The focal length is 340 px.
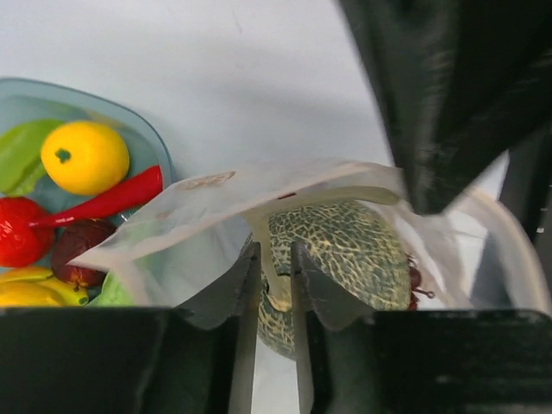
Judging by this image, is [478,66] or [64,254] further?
[64,254]

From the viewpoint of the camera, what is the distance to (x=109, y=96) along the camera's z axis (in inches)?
15.30

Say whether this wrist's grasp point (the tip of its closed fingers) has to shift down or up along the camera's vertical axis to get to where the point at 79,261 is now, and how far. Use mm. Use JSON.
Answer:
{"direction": "down", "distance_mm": 36}

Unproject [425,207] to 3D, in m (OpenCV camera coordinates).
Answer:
(0.046, 0.000, 0.105)

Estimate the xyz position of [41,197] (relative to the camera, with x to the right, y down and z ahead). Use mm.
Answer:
(-268, -11, 375)

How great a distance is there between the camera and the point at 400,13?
0.205 ft

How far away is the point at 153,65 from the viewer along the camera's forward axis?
1.249 feet

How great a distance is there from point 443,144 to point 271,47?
321 millimetres

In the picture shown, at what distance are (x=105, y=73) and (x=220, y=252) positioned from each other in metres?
0.25

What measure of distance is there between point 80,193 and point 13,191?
0.291ft

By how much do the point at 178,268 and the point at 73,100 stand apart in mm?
196

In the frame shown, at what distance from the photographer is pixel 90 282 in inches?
13.40

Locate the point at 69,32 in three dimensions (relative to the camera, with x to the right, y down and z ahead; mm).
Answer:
(-249, -207, 396)

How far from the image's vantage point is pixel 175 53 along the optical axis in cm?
37.7

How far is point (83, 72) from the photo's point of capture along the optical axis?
39.4cm

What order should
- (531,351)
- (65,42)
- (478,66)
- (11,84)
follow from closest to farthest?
(531,351), (478,66), (11,84), (65,42)

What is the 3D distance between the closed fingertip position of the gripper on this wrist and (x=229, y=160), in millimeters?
235

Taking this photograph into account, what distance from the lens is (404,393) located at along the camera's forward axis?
29 mm

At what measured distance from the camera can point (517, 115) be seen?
3.33 inches

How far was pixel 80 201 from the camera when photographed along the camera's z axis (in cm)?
37.6

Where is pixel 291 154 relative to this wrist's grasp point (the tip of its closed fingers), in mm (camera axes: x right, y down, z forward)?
(15, -73, 208)

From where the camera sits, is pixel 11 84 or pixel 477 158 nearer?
pixel 477 158

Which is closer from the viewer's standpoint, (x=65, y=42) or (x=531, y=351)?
(x=531, y=351)

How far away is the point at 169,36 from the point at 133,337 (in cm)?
41.6

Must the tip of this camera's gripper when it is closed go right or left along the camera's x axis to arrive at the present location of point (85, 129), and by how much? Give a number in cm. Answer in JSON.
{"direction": "left", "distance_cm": 18.6}

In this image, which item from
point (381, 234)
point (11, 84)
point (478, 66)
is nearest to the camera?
point (478, 66)

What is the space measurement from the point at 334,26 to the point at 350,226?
249 mm
